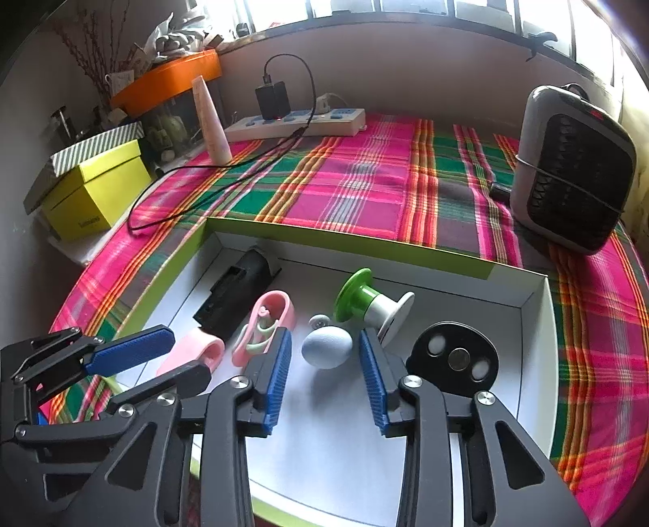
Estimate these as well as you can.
Depth check: is point x=198, y=84 in front of point x=362, y=424 from the camera's point of view?
No.
What's the extra depth of point x=163, y=121 beyond point x=411, y=382? [meters]
Approximately 0.297m.
What's the front-to-back distance from point x=463, y=435 to point x=506, y=403, relative to the camera? [meters]
Approximately 0.033m.
